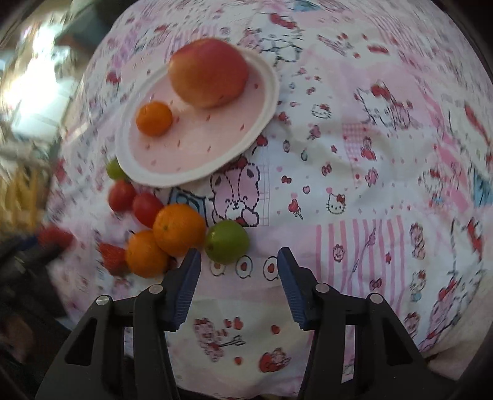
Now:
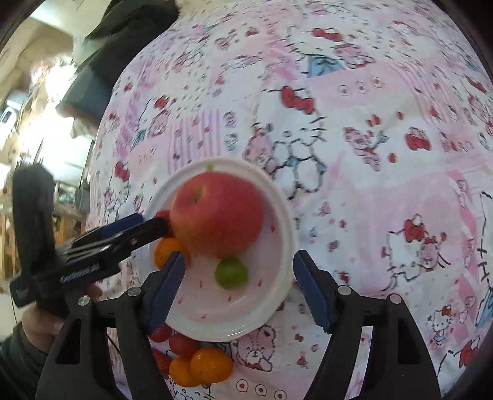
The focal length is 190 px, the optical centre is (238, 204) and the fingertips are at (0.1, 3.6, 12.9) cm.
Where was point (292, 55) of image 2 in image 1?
out of view
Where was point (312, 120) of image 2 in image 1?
[293, 31]
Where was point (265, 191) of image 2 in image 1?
[252, 60]
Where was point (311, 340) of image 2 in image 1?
[301, 182]
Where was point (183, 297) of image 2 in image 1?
[158, 159]
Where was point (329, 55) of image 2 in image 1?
[313, 2]
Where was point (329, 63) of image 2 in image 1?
[312, 5]
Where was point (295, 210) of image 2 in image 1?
[277, 72]
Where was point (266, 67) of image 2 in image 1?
[260, 4]
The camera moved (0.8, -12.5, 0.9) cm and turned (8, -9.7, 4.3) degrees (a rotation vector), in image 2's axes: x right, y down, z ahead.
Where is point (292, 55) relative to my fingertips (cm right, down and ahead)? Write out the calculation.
Match in image 1: out of view, so can't triangulate
Depth ≈ 18.9 cm
Right of the camera ≈ 7.2 cm
Down from the camera ≈ -20.1 cm
Offset = (right, down, depth) − fingertips = (7.2, -20.1, 18.9) − (0.1, 3.6, 12.9) = (7.1, -23.7, 6.0) cm
Between the fingers? no
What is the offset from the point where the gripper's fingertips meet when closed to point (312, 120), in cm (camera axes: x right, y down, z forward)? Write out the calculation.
Match in image 1: (293, 31)
Lens distortion: too large to triangulate
Depth ≈ 17.2 cm
Right of the camera ≈ 7.6 cm
Down from the camera ≈ -8.7 cm
Offset = (right, down, depth) − fingertips = (7.6, -8.7, 17.2) − (0.1, 3.6, 12.9) = (7.5, -12.3, 4.3) cm
Between the fingers? no
